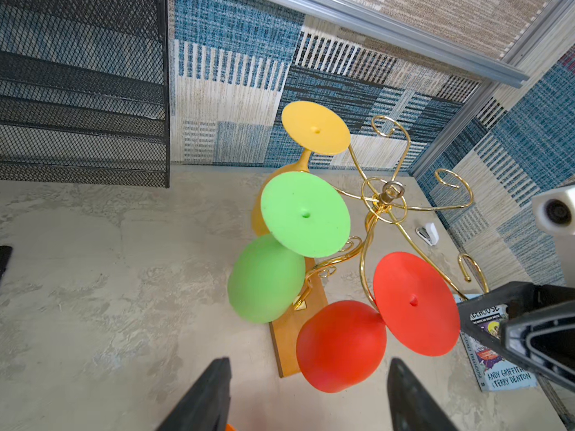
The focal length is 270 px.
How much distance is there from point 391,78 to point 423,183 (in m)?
0.438

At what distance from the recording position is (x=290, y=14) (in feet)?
1.609

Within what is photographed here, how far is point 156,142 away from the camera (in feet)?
1.842

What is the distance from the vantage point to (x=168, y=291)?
1.607 ft

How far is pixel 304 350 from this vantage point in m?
0.297

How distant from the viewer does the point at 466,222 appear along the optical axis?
2.652 ft

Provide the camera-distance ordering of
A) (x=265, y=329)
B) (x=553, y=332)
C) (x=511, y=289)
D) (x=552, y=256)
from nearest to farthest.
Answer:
(x=553, y=332), (x=511, y=289), (x=265, y=329), (x=552, y=256)

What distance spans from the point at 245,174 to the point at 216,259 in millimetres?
233

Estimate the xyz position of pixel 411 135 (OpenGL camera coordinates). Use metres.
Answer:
(0.384, 0.232, -0.824)

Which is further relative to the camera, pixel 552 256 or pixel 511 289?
pixel 552 256

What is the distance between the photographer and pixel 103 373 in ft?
1.325

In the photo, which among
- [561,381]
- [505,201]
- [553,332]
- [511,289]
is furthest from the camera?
[505,201]

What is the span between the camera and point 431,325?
0.195 metres

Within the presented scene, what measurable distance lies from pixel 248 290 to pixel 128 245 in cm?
33.8

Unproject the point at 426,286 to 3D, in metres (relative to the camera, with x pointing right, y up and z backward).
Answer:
(0.113, -0.054, -0.214)

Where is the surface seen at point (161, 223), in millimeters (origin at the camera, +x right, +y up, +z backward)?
(-245, -14, -558)

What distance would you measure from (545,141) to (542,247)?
24.1 cm

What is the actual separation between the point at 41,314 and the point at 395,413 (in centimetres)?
51.9

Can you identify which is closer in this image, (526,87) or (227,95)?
(227,95)

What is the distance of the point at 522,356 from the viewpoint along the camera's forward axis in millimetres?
160

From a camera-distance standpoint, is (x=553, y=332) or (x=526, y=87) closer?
(x=553, y=332)

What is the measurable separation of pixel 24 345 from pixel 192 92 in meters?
0.458

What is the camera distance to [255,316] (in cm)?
30.9
